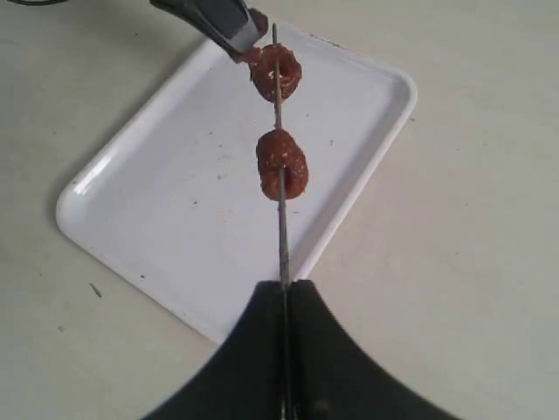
Q1. Next: depth of the point at (125, 150) minus depth of the point at (162, 374). Use a full sentence.
A1. The depth of the point at (125, 150) exceeds that of the point at (162, 374) by 3.0 inches.

Q2. Next: depth of the point at (479, 155) minus depth of the point at (517, 392). Use a full sentence.
A2. The depth of the point at (479, 155) exceeds that of the point at (517, 392) by 2.9 inches.

Q3. please estimate depth for the point at (466, 19)
Use a full sentence.
A3. From where the picture was taken, the point at (466, 19) is about 15.5 inches away.

Q4. Let me know the depth of the point at (475, 224). Use a full sentence.
A4. The range from the camera to the point at (475, 224) is 12.1 inches.

